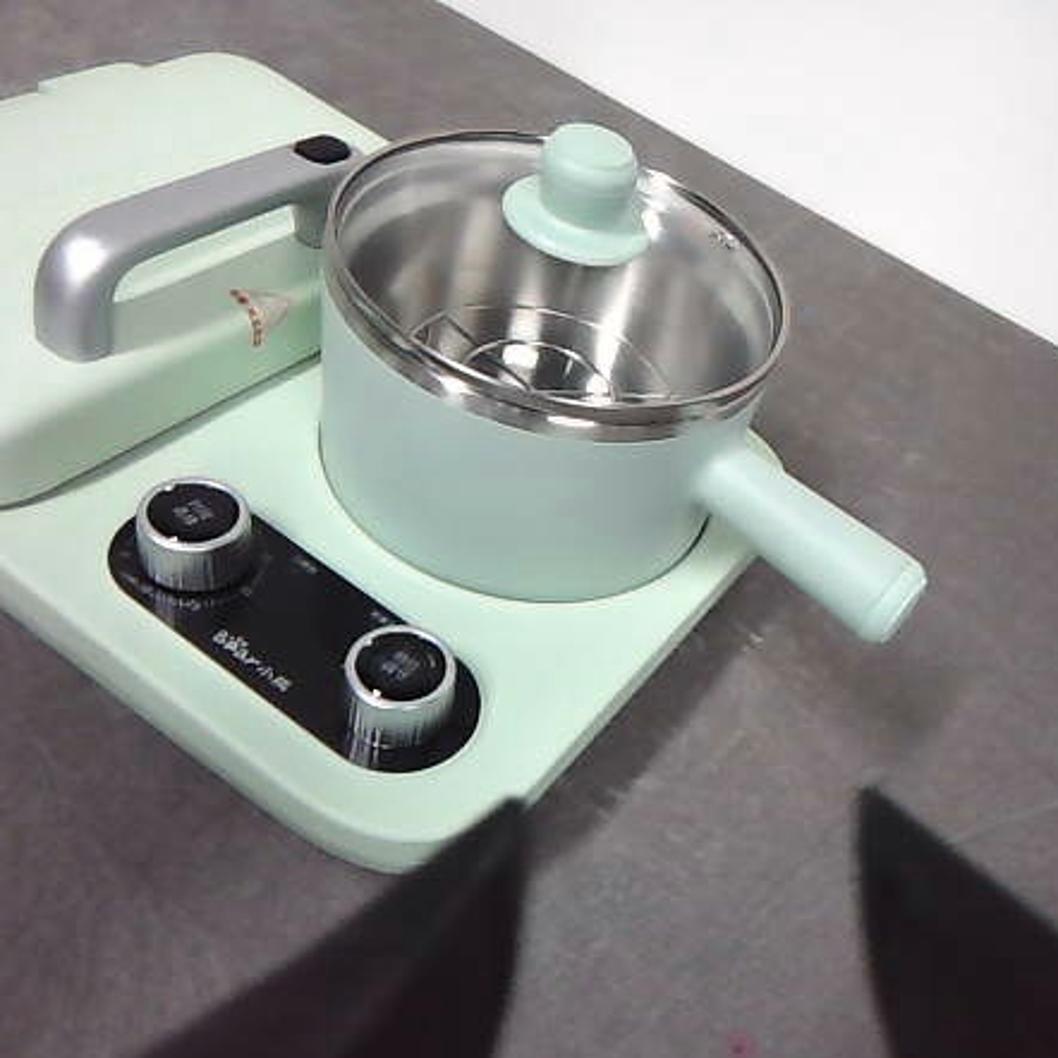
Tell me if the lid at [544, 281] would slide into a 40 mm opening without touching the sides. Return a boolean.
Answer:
False
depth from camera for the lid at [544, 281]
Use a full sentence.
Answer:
The camera sees the lid at [544, 281] at a depth of 383 mm.
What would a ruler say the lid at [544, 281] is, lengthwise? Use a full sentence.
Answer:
Along its longest axis, the lid at [544, 281] measures 158 mm.
